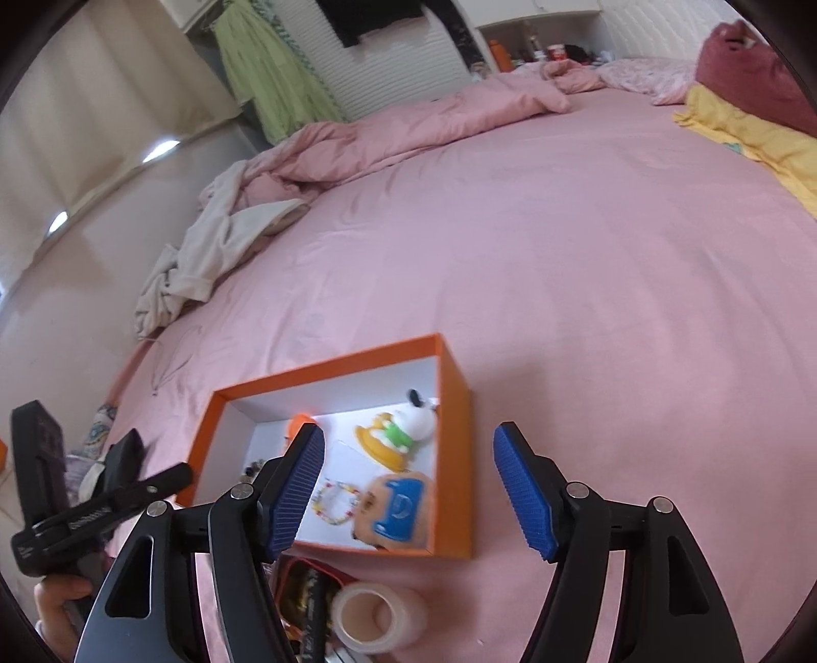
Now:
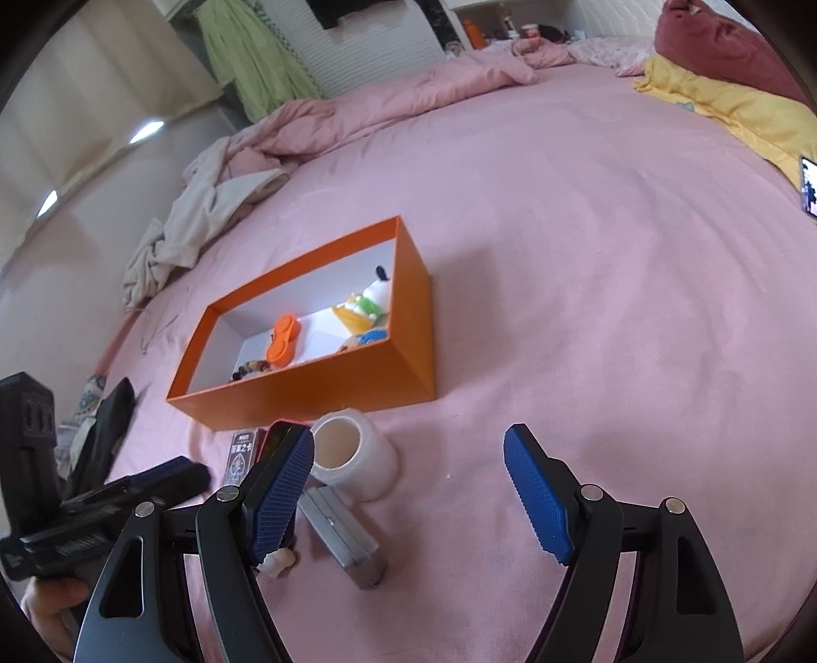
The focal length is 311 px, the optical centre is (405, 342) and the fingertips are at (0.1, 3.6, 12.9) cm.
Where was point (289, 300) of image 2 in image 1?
[306, 399]
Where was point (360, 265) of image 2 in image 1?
[390, 378]
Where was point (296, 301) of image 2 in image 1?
[314, 401]
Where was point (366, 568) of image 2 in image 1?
out of view
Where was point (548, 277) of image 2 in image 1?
[612, 420]
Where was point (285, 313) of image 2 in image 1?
[302, 411]
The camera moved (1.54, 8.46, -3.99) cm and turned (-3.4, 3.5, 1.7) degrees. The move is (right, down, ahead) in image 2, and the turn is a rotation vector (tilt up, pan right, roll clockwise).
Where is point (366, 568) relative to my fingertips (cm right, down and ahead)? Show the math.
Same point in image 1: out of view, so can't triangulate
Depth: about 12.4 cm
Right of the camera: about -1.9 cm
Down from the camera: about 11.3 cm
Offset = (right, down, depth) - fingertips = (-1.9, 11.3, 12.4) - (0.1, 3.6, 12.9) = (-2.0, 7.7, -0.5) cm
Between the fingers? no
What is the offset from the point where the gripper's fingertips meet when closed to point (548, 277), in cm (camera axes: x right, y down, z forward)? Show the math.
Same point in image 1: (612, 420)
Lens distortion: too large to triangulate
Depth: about 21.3 cm
Right of the camera: about 10.8 cm
Down from the camera: about -4.9 cm
Offset = (right, down, depth) - fingertips = (10.8, -4.9, 21.3) - (0.1, 3.6, 12.9) = (10.7, -8.5, 8.4) cm
Between the fingers? no
